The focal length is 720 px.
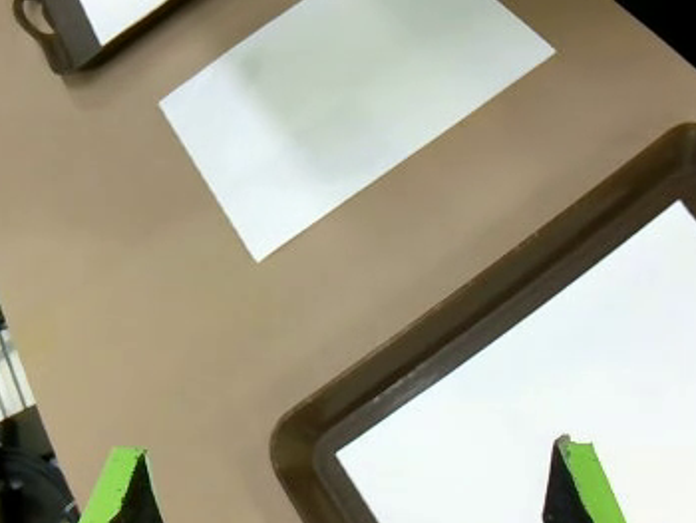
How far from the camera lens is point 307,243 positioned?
1.809 feet

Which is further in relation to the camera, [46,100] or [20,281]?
[46,100]

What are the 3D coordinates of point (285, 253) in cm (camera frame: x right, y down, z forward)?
(-4.8, -0.6, 55.3)

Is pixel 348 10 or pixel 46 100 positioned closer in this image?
pixel 348 10

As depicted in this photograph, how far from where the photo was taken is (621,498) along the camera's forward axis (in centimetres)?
41.6

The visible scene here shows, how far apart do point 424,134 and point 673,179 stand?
0.20 m

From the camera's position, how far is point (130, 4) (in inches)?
28.06

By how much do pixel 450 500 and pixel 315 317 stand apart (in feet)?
0.55

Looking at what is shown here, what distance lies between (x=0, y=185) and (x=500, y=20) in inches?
19.96

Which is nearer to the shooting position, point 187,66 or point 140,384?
point 140,384

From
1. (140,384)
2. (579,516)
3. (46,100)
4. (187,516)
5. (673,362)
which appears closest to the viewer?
(579,516)

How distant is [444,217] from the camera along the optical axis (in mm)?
529

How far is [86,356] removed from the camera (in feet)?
1.87

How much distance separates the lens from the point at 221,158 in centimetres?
60.4

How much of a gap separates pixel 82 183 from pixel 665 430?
1.742ft

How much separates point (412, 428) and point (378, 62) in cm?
30.8

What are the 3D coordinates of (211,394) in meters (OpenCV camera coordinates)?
(-0.102, 0.100, 0.526)

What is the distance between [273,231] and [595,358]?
263 millimetres

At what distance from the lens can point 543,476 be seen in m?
0.44

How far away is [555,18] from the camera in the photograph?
56.8 cm

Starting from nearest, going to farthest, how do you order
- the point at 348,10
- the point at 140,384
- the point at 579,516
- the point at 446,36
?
1. the point at 579,516
2. the point at 140,384
3. the point at 446,36
4. the point at 348,10

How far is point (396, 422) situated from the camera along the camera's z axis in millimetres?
475

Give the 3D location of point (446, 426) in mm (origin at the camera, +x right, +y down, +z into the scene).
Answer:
(65, 109, 465)
